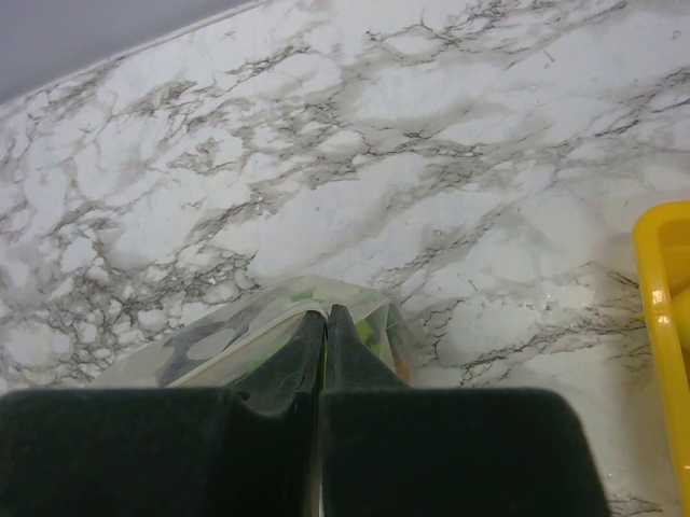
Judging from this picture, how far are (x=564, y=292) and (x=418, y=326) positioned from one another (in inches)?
4.40

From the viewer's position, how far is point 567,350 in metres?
0.304

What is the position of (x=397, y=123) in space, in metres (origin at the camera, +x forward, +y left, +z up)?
(0.383, -0.045, 0.125)

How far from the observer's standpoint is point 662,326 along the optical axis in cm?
23.4

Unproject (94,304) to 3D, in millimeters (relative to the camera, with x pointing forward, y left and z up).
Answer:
(475, 287, -49)

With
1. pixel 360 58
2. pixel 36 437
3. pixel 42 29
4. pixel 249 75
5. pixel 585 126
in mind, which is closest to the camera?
pixel 36 437

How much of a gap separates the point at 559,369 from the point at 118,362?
16.29 inches

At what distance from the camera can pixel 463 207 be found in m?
0.349

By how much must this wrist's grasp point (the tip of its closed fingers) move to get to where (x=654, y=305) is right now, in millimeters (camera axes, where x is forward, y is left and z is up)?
(89, -181, -6)

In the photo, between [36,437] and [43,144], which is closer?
[36,437]

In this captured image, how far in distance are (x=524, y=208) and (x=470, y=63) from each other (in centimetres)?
14.1

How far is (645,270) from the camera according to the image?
243mm

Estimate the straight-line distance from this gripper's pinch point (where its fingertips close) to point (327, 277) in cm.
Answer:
22.9

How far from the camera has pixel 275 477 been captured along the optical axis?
5.7 cm

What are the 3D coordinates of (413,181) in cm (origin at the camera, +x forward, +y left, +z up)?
(36.8, -5.7, 6.9)

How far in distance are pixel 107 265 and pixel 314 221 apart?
26.0cm

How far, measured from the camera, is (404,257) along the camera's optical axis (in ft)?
1.176

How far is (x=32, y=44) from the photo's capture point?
526 mm

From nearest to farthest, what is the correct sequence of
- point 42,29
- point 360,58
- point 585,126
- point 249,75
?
point 585,126 → point 360,58 → point 249,75 → point 42,29

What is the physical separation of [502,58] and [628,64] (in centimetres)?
9.4

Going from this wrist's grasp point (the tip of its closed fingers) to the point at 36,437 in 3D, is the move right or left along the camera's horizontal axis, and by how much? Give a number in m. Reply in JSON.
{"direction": "left", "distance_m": 0.018}

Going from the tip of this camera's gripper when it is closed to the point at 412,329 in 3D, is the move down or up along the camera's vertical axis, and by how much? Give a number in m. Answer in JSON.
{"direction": "down", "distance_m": 0.036}

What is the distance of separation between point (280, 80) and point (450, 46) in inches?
6.79

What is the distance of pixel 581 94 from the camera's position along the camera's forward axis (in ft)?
1.088

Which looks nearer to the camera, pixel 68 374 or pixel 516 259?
pixel 516 259

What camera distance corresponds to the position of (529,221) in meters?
0.329

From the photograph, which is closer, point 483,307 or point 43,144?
point 483,307
